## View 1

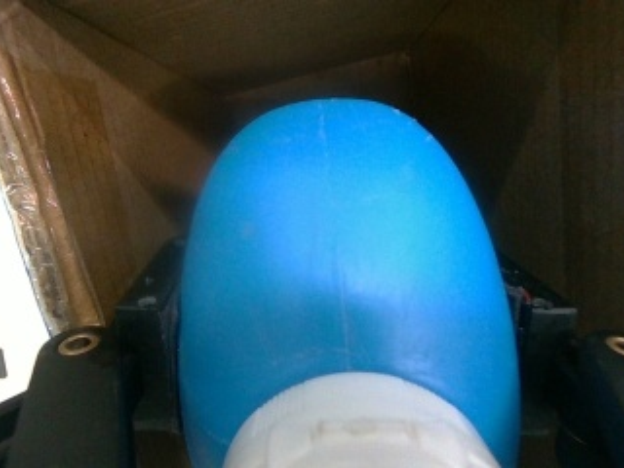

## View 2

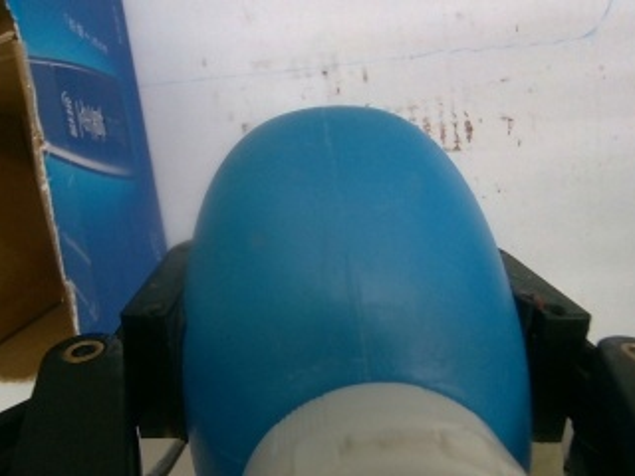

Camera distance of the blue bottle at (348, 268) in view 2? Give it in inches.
Approximately 2.8 inches
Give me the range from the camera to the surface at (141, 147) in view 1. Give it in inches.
Approximately 4.0 inches
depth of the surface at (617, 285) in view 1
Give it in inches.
Approximately 2.8 inches
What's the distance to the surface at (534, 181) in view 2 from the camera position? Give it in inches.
Approximately 14.6 inches
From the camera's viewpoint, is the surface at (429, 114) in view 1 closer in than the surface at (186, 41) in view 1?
No
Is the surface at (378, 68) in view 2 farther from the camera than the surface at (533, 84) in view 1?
Yes
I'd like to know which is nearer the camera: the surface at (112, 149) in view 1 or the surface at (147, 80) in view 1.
The surface at (112, 149) in view 1
